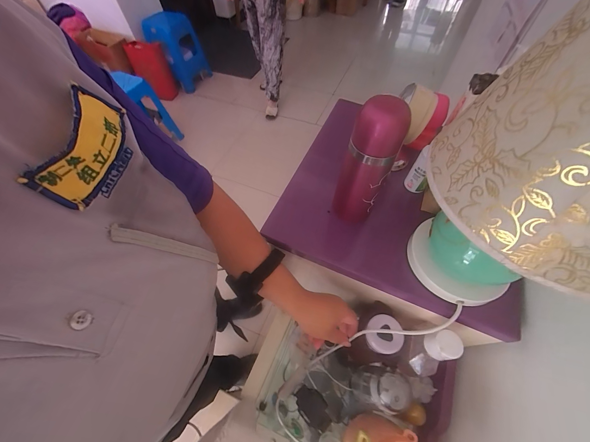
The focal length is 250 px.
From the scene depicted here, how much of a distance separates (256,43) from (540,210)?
90.61 inches

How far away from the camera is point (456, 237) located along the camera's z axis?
30.6cm

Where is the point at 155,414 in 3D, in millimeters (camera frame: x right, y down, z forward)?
(-110, 153, 198)

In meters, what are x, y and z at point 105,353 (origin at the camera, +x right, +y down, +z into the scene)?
(-0.126, 0.088, 0.167)

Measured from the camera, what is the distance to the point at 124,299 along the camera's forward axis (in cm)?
17.7

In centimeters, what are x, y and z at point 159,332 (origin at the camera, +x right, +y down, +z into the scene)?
(-10.8, 8.9, 19.9)

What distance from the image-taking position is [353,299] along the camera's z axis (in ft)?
1.60

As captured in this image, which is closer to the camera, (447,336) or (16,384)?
(16,384)

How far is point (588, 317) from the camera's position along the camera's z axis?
0.32 meters

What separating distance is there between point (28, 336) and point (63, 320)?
15mm

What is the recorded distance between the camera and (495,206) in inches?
7.26

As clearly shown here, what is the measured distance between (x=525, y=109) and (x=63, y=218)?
305 millimetres

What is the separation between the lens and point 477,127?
0.20m

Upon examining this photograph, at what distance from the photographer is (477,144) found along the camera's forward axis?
19.5 cm

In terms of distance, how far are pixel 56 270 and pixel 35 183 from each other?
2.08 inches

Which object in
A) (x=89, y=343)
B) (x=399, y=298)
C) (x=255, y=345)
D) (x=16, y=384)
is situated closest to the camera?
(x=16, y=384)

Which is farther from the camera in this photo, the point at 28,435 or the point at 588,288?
the point at 588,288

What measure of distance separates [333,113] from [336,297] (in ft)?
1.33

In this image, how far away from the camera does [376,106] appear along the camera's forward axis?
282 millimetres

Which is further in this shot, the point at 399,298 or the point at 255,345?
the point at 255,345

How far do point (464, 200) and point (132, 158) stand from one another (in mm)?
266

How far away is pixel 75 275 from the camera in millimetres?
155

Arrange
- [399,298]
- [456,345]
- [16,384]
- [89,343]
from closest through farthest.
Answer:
[16,384], [89,343], [456,345], [399,298]
